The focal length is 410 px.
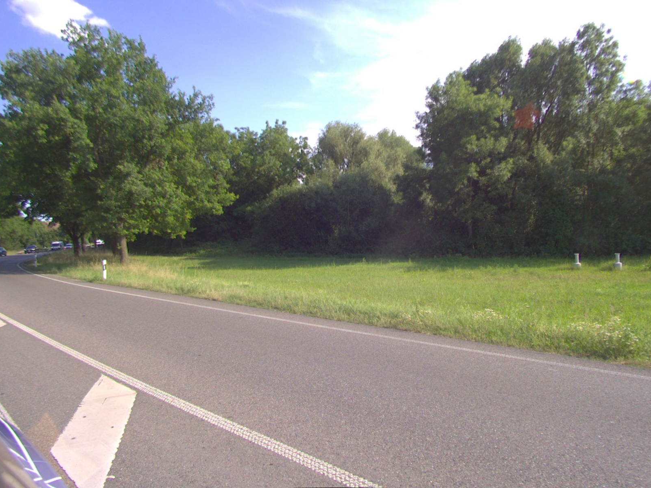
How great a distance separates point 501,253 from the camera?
1289 inches

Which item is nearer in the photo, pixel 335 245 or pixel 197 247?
pixel 335 245

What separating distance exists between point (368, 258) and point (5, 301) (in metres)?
28.8

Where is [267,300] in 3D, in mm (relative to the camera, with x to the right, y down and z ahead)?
(-1521, 1463, 10866)

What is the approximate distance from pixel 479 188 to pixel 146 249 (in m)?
53.7

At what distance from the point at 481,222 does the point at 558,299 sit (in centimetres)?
2340

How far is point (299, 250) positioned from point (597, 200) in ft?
92.3

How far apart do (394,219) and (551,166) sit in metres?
14.3

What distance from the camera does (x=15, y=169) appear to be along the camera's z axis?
2758 centimetres

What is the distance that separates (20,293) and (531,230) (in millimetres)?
33309

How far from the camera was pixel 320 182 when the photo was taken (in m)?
41.7

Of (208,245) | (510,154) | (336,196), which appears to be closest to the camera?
(510,154)

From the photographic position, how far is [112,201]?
2555 centimetres

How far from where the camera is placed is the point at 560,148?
36187 mm

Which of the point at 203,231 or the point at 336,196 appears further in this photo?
the point at 203,231

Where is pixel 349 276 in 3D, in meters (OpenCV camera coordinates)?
(1.39, 1.83, 23.38)

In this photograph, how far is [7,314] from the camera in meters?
9.64

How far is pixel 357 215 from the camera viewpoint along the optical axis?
137 feet

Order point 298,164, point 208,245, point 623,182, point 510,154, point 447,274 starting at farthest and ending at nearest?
point 298,164 → point 208,245 → point 510,154 → point 623,182 → point 447,274

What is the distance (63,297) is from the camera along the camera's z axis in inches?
518

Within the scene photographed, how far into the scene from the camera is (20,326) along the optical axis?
8127 millimetres

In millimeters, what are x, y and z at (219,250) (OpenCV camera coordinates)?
(-14278, 850, 55311)
